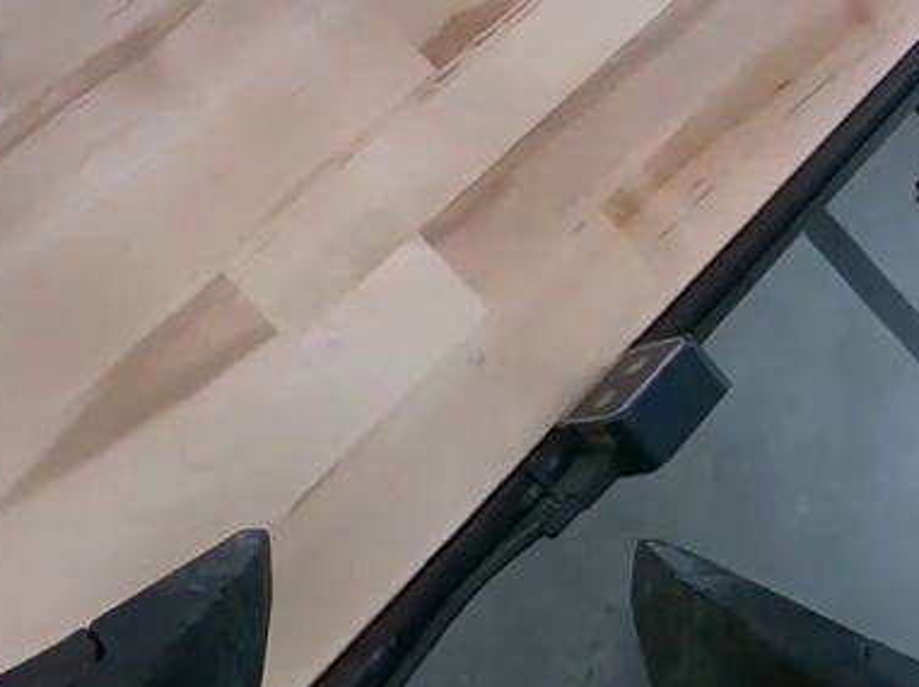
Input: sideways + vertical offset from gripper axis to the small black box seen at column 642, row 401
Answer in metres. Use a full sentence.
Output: In gripper coordinates, pointing the fingers straight at the small black box seen at column 642, row 401 calls for a shift of 0.075 metres to the right and 0.023 metres down.
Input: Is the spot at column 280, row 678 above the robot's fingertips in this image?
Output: No.
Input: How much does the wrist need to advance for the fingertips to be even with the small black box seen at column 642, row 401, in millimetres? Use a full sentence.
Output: Counting only the direction the gripper points, the small black box seen at column 642, row 401 is ahead of the jaw tips by 160 millimetres.
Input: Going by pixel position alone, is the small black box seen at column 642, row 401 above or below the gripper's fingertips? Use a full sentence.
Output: The small black box seen at column 642, row 401 appears above the gripper's fingertips in the shot.
